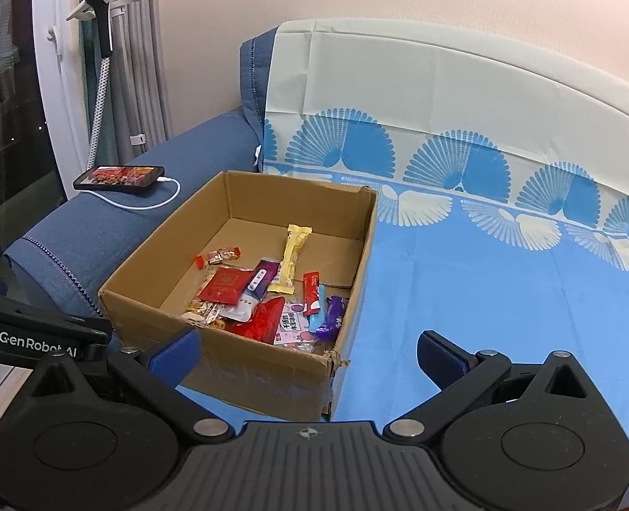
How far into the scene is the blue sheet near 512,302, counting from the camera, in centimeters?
~48.9 centimetres
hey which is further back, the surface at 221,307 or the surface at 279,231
the surface at 279,231
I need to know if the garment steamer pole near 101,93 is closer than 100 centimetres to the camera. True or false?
true
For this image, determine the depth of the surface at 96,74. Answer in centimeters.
~68.3 centimetres
